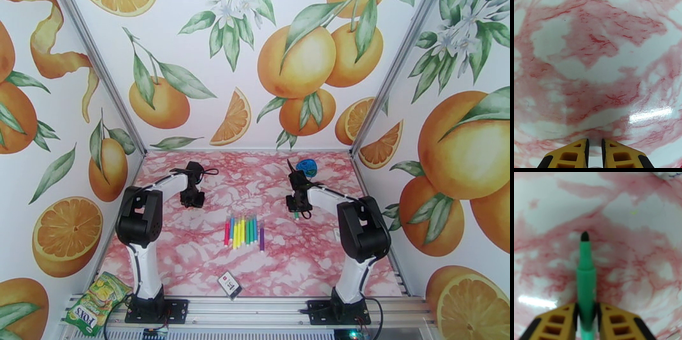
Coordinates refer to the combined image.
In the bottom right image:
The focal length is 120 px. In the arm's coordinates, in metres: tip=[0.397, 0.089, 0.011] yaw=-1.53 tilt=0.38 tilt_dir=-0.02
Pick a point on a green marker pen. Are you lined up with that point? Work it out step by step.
Green marker pen: pixel (586, 282)
Where the gripper would land: (591, 308)
Gap right in the picture ≈ -0.004 m
Gap up in the picture ≈ 0.029 m
Picture right, in the arm's axes = (cos(yaw), sin(yaw)) = (cos(-1.53), sin(-1.53)) = (0.041, -0.999)
Picture up, in the arm's axes = (-sin(yaw), cos(yaw)) = (0.999, 0.041)
Move = gap right · picture right + gap up · picture up = -0.004 · (0.041, -0.999) + 0.029 · (0.999, 0.041) = (0.029, 0.005) m
New position = tip + move = (0.397, 0.089) + (0.029, 0.005) = (0.426, 0.094) m
Length of the move = √(0.029² + 0.005²) = 0.029 m
Lined up (within 0.02 m)? 0.029 ≥ 0.02, so no
